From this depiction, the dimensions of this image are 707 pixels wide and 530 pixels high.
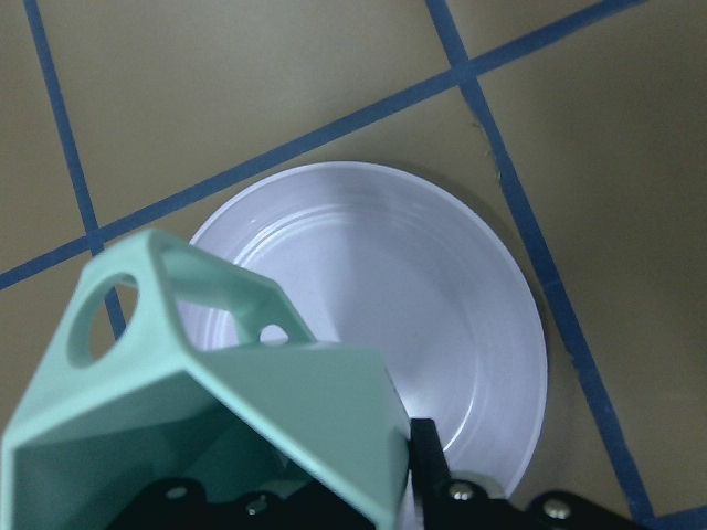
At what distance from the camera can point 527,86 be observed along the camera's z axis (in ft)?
0.842

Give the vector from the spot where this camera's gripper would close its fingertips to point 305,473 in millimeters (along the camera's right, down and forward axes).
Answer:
(-31, 19, 28)

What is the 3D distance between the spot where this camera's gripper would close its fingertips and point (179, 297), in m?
0.087

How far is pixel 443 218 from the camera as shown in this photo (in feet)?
0.811

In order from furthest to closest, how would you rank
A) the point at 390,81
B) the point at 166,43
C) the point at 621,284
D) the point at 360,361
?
1. the point at 166,43
2. the point at 390,81
3. the point at 621,284
4. the point at 360,361

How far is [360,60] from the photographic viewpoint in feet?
0.914

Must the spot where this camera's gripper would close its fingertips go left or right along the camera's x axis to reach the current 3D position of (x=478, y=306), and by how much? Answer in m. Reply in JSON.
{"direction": "right", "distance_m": 0.047}

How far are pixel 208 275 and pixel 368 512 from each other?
0.341 ft

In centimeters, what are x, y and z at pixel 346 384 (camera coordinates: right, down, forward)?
(-0.4, 3.5, 14.9)

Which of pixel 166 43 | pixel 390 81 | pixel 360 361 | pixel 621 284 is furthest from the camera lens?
pixel 166 43

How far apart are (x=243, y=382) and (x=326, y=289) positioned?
15.9 cm

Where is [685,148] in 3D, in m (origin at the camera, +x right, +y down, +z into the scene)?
(0.153, -0.054, 0.238)

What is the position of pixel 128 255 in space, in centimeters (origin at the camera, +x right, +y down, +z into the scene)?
(-6.5, -0.2, 14.6)

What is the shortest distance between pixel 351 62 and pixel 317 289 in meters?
0.126

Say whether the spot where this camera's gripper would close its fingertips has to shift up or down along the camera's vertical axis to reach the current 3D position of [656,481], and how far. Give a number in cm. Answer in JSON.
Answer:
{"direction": "down", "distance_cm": 4.2}

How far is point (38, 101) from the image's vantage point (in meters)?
0.332

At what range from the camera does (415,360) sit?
10.20 inches

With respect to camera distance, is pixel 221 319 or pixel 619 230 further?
pixel 221 319

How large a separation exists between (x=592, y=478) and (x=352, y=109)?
221 millimetres

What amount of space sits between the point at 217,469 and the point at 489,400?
137 millimetres

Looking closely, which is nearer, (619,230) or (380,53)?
(619,230)

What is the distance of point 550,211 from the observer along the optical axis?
251 millimetres

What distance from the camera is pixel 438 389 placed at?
255 mm

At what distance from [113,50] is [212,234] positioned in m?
0.147

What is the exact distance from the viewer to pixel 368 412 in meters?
0.144

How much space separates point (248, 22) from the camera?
297mm

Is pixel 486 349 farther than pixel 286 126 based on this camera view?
No
